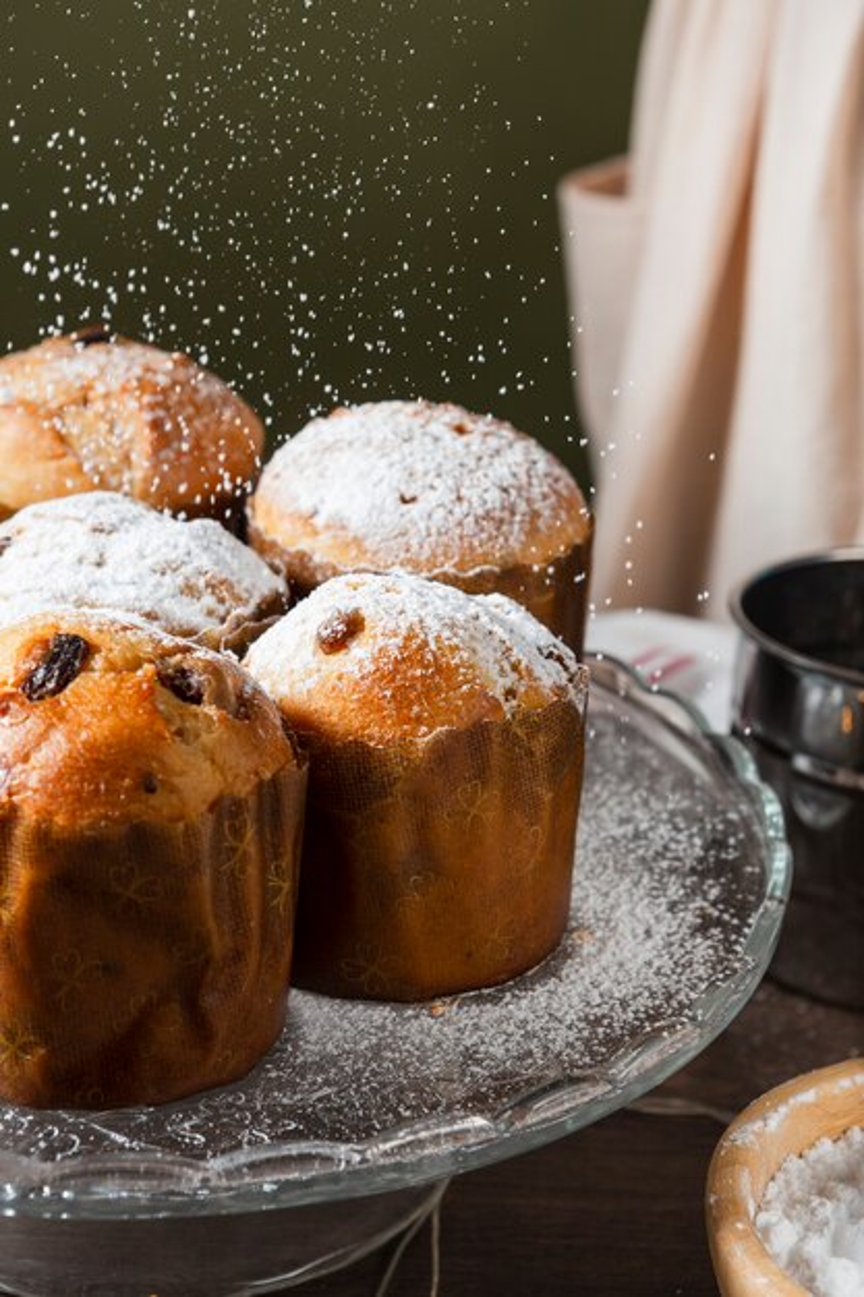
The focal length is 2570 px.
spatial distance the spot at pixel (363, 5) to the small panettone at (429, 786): 178 millimetres
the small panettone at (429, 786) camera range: 583 millimetres
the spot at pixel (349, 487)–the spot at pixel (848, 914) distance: 202 millimetres
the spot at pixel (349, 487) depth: 657 millimetres
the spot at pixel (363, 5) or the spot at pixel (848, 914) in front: The spot at pixel (363, 5)
